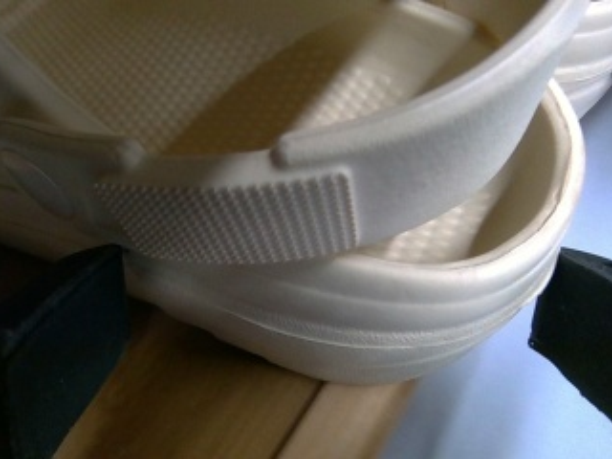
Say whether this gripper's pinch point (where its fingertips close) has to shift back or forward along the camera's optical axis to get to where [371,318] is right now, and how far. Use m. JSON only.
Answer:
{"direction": "back", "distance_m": 0.040}

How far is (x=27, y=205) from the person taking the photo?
0.09m

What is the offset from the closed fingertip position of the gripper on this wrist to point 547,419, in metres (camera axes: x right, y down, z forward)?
(0.062, 0.046, 0.003)

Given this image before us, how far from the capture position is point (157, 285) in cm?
8.5

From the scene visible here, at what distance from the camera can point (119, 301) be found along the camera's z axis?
8.0 centimetres

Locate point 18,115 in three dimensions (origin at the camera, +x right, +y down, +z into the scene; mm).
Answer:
(-50, -20, 70)

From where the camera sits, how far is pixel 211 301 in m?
0.08

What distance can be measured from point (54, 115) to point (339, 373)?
0.07 meters

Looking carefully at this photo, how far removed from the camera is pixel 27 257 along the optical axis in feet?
0.40

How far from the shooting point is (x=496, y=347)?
125 millimetres

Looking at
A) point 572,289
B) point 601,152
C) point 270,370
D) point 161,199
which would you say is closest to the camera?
point 161,199

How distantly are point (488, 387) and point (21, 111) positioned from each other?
0.13 metres

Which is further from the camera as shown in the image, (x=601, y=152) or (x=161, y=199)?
(x=601, y=152)

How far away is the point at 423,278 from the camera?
6.8 cm

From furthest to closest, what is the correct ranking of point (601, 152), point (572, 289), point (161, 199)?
point (601, 152)
point (572, 289)
point (161, 199)

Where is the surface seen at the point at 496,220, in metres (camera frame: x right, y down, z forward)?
(0.042, -0.002, 0.092)

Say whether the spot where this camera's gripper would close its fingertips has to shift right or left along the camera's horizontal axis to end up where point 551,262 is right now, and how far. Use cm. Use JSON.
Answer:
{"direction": "right", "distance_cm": 4.2}

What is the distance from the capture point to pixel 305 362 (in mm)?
87

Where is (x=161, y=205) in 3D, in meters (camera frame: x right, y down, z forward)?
(-0.021, -0.004, 0.061)

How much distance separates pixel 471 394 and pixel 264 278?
0.265 feet

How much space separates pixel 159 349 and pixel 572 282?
10.3 cm

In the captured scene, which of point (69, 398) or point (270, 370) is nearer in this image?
point (69, 398)

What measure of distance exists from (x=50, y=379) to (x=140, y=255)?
0.03 meters

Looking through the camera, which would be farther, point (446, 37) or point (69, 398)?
point (446, 37)

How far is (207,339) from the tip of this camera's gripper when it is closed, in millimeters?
42

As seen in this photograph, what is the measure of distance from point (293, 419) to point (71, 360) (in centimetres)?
6.3

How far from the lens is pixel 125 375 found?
11.5 centimetres
